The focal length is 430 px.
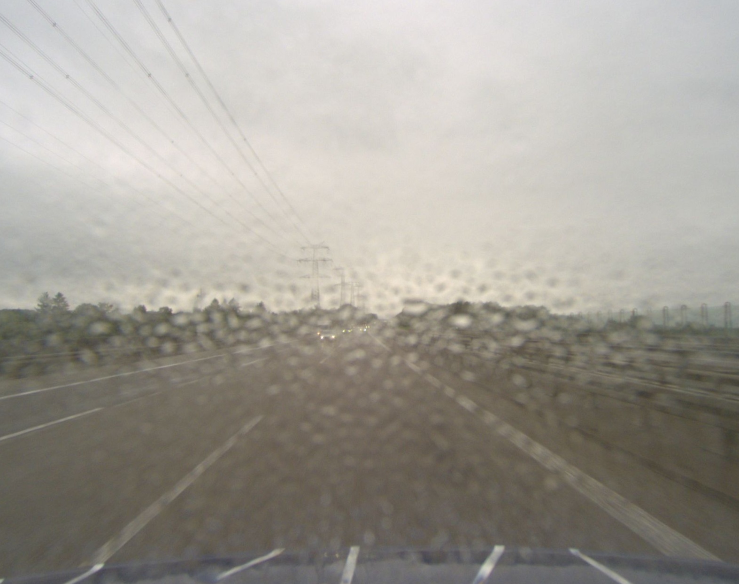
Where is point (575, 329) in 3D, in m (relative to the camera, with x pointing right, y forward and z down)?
(24.55, 52.04, 4.69)

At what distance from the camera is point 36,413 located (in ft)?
29.3

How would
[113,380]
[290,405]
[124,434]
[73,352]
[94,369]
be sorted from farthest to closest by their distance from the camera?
[73,352]
[94,369]
[113,380]
[290,405]
[124,434]

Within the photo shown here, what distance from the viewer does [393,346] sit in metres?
35.5

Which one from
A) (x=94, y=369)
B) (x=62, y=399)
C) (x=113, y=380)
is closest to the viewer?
(x=62, y=399)

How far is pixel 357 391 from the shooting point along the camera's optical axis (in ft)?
36.9

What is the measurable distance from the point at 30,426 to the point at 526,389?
420 inches

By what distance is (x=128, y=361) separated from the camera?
2417 centimetres

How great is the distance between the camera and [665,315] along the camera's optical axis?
120 feet

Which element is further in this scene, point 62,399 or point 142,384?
point 142,384

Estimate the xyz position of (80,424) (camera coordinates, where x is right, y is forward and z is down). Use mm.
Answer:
(-5527, 7738, 2514)

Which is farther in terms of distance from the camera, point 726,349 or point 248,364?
point 726,349

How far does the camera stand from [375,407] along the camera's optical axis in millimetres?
8744

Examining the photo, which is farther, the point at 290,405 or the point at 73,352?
the point at 73,352

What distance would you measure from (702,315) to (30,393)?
133 ft

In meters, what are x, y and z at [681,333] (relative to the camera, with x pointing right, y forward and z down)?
(24.53, 34.47, 3.38)

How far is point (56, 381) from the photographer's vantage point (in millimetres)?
15280

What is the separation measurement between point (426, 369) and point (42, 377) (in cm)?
1563

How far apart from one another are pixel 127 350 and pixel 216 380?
1432 centimetres

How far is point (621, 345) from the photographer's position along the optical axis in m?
41.8

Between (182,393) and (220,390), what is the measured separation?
1.02m

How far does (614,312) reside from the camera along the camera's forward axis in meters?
44.2

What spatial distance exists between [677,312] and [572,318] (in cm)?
1723
